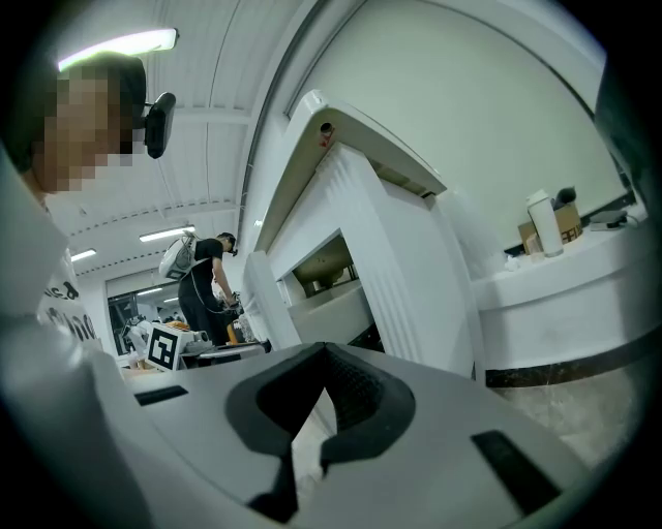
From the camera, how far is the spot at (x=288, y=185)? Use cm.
I'd estimate 20.9 cm.

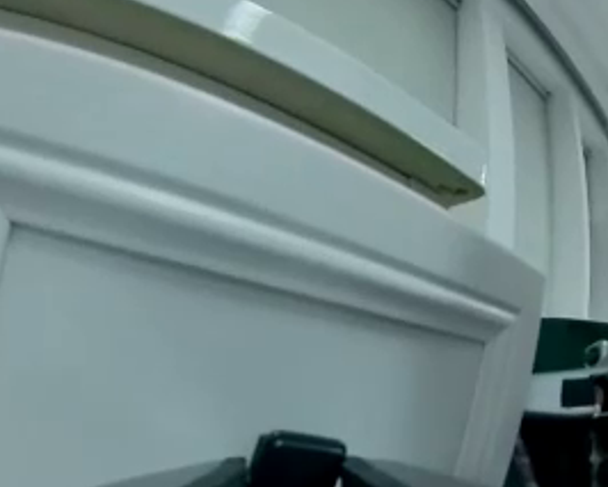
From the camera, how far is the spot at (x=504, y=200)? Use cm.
I'd estimate 129.0 cm.

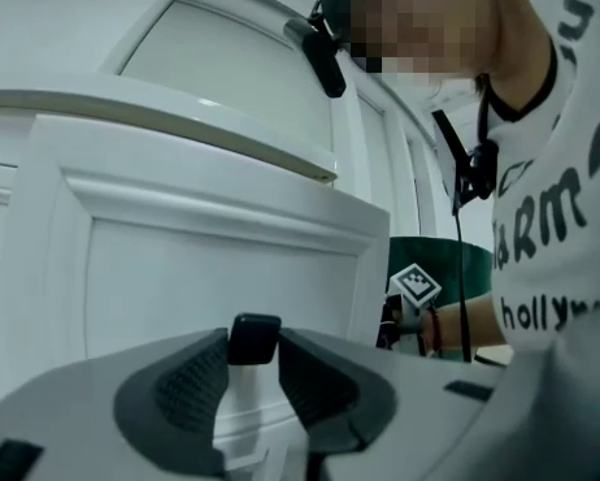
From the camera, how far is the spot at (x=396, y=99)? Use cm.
I'd estimate 210.5 cm.

